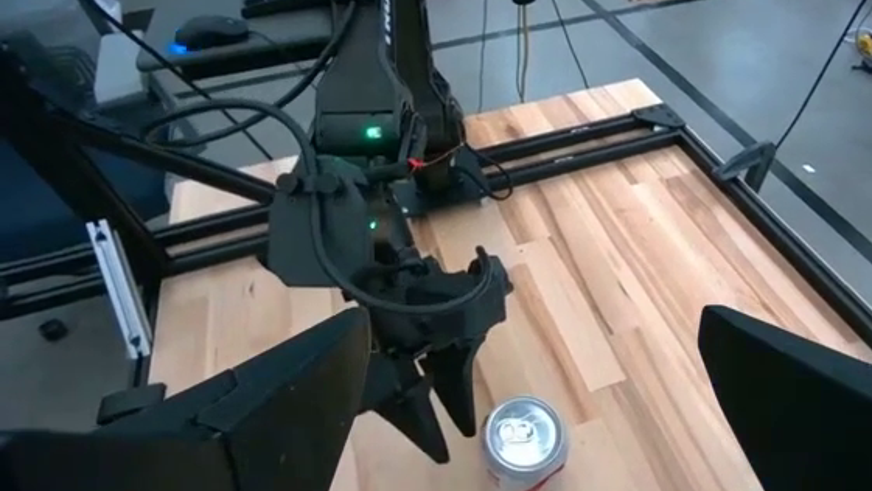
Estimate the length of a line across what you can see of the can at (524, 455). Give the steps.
True span ≈ 5.5 cm
Edge pixels: (485, 455), (566, 455)
Span in pixels = 566 − 485 = 81 px
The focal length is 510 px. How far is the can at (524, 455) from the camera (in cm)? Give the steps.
Depth = focal length × true span ÷ span in pixels = 510 × 5.5 ÷ 81 = 34.6 cm
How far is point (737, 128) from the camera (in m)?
2.231
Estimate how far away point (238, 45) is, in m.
0.912
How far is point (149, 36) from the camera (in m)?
0.941
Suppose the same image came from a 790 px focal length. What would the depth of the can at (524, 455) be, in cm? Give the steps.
Depth = focal length × true span ÷ span in pixels = 790 × 5.5 ÷ 81 = 53.6 cm
